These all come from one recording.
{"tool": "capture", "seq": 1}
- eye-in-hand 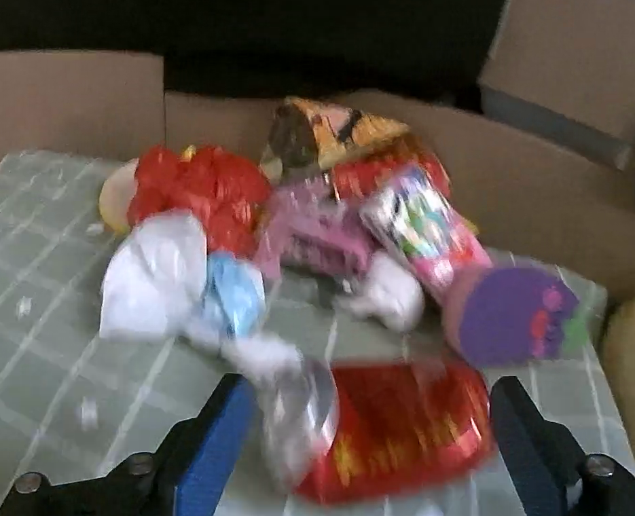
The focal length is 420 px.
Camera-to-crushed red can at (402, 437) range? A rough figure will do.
around 6 inches
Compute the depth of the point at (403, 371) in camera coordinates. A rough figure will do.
around 8 inches
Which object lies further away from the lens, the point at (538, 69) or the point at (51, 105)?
the point at (51, 105)
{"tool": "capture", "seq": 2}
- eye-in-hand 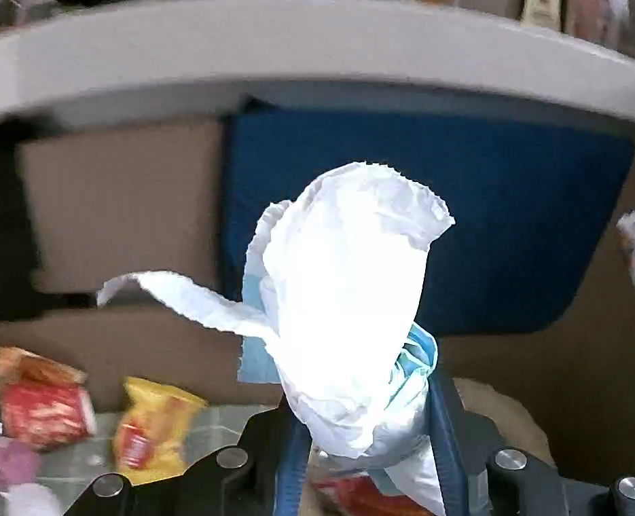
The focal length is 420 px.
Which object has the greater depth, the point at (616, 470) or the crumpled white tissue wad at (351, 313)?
the point at (616, 470)
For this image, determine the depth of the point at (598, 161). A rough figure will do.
around 12 inches
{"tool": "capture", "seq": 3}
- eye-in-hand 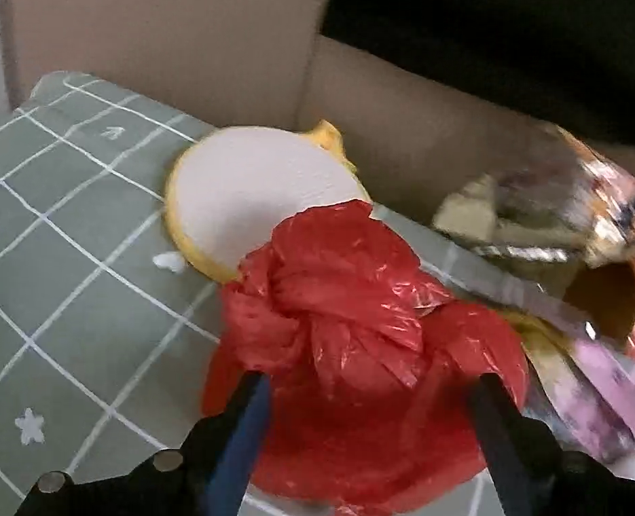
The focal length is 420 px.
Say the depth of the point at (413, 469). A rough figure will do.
around 4 inches
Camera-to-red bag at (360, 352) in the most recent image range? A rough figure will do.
around 4 inches
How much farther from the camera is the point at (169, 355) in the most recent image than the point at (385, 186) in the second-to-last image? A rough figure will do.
2 inches
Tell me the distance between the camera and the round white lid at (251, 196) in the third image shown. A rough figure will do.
around 8 inches
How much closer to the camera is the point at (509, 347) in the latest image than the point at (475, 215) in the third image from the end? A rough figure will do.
9 inches
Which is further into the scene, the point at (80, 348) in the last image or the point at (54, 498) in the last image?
the point at (80, 348) in the last image
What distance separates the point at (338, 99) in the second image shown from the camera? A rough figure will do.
around 11 inches
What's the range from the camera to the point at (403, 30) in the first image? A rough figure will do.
around 11 inches
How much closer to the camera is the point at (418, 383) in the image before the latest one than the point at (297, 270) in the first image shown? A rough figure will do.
8 inches
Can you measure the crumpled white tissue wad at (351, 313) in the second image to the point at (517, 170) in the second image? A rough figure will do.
around 11 inches
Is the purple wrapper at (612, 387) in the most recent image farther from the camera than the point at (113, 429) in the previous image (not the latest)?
no
